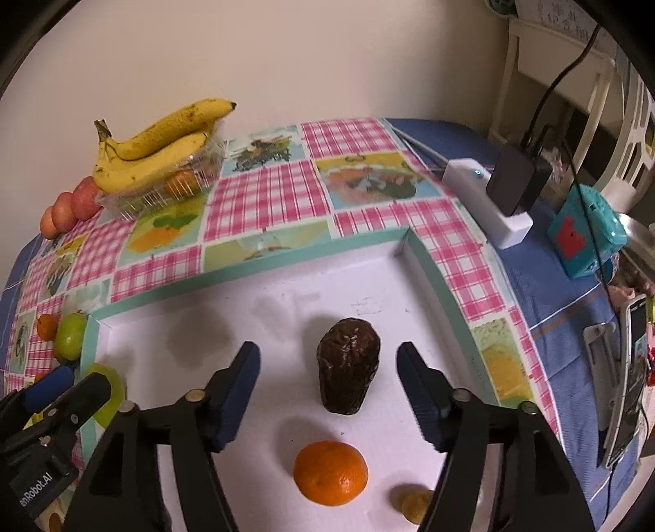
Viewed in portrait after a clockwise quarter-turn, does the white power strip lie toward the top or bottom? bottom
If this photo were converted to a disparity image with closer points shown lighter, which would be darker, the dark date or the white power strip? the white power strip
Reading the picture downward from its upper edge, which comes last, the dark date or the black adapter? the dark date
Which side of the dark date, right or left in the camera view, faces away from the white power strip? left
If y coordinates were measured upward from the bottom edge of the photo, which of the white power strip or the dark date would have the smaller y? the dark date
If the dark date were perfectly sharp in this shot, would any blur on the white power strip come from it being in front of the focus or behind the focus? behind the focus
